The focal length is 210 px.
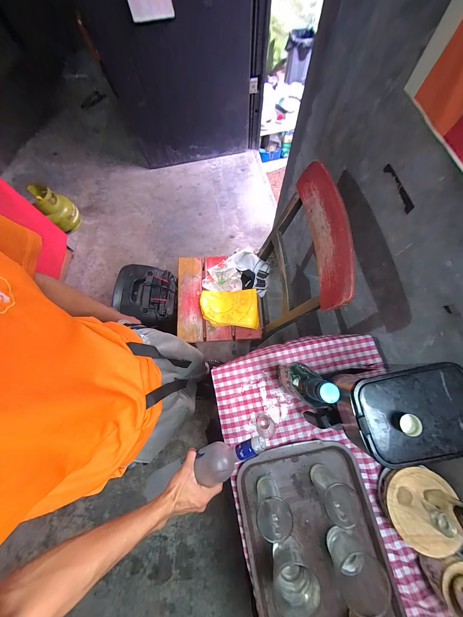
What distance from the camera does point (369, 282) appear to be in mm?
586

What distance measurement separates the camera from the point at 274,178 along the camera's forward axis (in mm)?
1742

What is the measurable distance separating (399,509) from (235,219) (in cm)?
153.8

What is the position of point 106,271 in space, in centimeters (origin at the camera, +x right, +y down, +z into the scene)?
(-86.5, -25.8, 143.3)

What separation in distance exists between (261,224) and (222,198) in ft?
1.200

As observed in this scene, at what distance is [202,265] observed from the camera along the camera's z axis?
1004 millimetres

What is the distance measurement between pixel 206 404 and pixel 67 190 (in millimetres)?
1947

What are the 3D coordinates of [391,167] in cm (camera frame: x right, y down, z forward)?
(34.1, -30.1, 44.3)

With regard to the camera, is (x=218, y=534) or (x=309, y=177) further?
(x=218, y=534)

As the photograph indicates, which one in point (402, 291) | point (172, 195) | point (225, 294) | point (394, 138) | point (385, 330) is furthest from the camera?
point (172, 195)

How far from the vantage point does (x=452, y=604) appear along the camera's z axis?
1.277 ft

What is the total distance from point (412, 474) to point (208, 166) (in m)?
1.976

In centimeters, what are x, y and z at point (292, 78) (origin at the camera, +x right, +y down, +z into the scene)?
(55.5, -208.8, 188.5)

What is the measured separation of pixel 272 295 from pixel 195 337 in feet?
2.295

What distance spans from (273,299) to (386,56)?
3.446ft

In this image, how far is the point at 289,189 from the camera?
927 millimetres

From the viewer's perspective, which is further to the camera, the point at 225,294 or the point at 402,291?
the point at 225,294

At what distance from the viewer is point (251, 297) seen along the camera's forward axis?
87.9cm

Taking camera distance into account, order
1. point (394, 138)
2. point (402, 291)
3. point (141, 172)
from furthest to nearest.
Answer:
point (141, 172), point (402, 291), point (394, 138)

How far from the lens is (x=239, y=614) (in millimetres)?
924

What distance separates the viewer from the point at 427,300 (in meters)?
0.439

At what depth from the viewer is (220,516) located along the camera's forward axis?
1.039 meters
